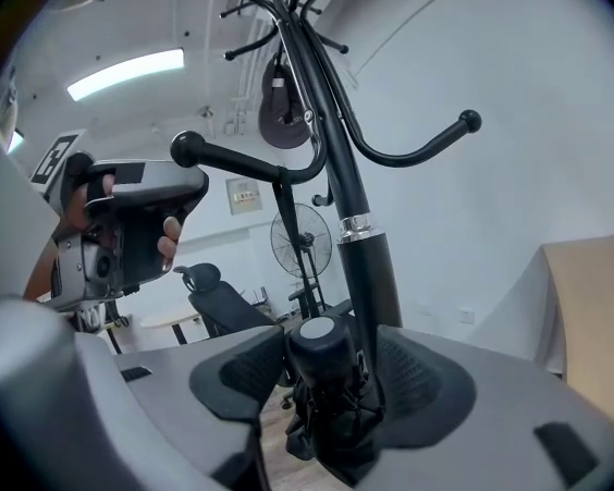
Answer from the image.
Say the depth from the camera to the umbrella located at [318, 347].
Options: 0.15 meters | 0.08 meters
0.08 meters

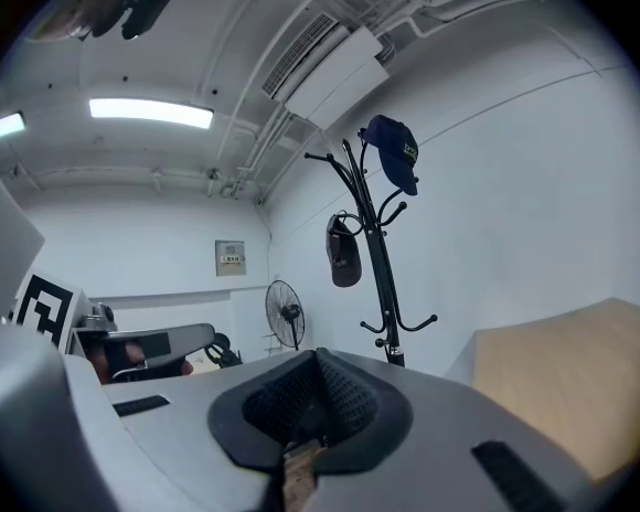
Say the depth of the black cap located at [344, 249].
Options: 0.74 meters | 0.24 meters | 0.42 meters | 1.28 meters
0.74 meters

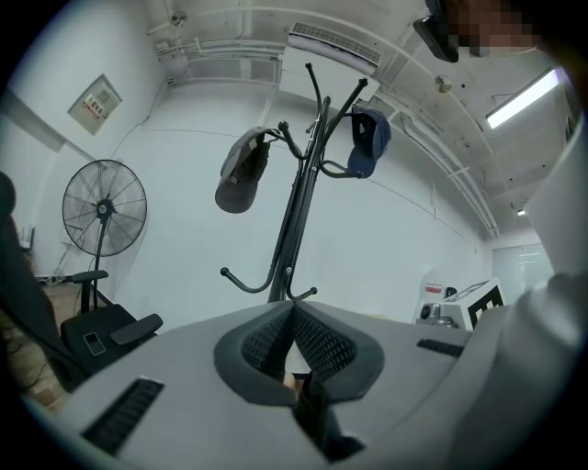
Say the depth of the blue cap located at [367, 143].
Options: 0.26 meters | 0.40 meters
0.40 meters

